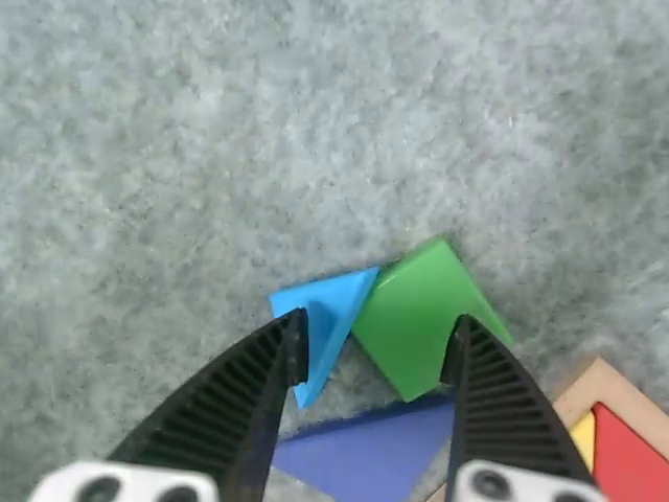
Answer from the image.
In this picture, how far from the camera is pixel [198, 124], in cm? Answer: 13.0 centimetres
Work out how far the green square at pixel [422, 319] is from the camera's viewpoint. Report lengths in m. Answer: 0.131 metres
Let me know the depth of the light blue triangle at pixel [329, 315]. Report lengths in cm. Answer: 12.4 centimetres
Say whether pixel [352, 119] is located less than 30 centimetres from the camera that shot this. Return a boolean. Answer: true
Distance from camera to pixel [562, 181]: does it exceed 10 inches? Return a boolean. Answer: false
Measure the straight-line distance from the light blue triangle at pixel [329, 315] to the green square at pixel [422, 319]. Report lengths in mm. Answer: 26 millimetres
